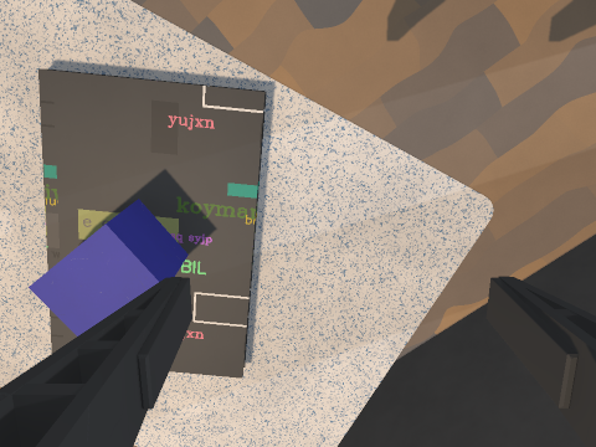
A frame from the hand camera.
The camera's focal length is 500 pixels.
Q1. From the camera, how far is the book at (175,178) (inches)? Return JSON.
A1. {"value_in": 10.7}

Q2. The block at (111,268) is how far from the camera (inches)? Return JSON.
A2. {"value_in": 9.3}

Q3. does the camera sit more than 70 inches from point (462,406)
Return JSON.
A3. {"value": false}

